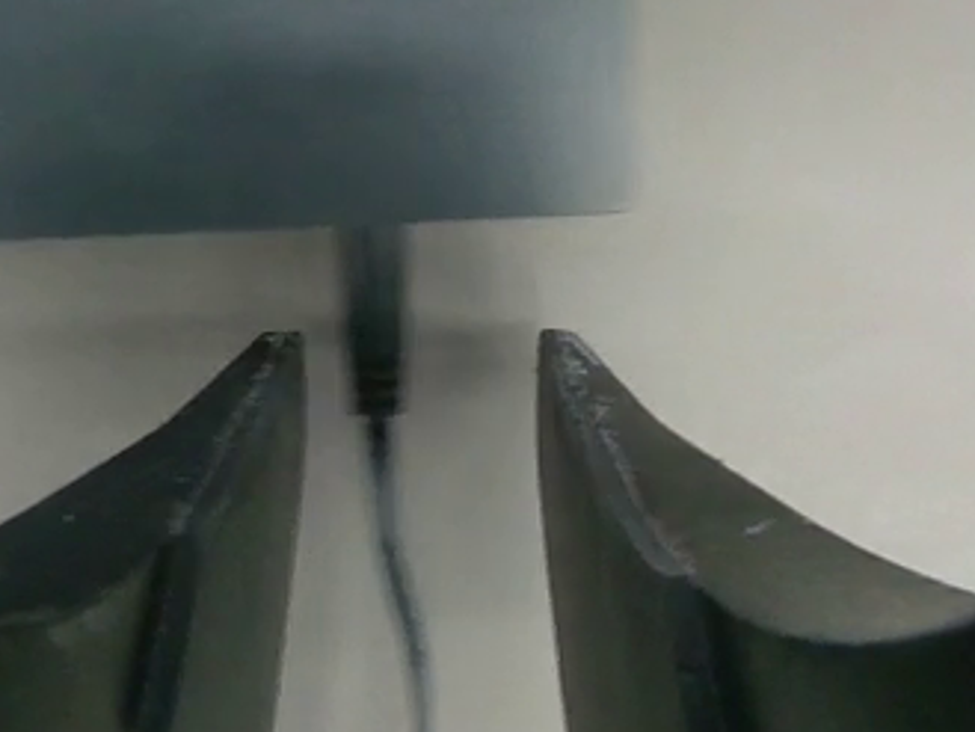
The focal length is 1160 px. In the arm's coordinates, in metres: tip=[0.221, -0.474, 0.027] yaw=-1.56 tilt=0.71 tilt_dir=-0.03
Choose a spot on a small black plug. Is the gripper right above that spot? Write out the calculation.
Small black plug: pixel (377, 342)
Where the gripper would land: (415, 345)
Gap right in the picture: about -0.006 m
Gap up in the picture: about 0.001 m
Picture right, in the arm's axes = (cos(yaw), sin(yaw)) = (cos(-1.56), sin(-1.56)) = (0.011, -1.000)
Picture up, in the arm's axes = (-sin(yaw), cos(yaw)) = (1.000, 0.011)
Move = gap right * picture right + gap up * picture up = -0.006 * (0.011, -1.000) + 0.001 * (1.000, 0.011) = (0.001, 0.006) m
Goal = tip + move = (0.221, -0.474) + (0.001, 0.006) = (0.222, -0.468) m
Length of the move = sqrt(0.001^2 + 0.006^2) = 0.006 m
Lined up (within 0.02 m)? 0.006 < 0.02, so yes
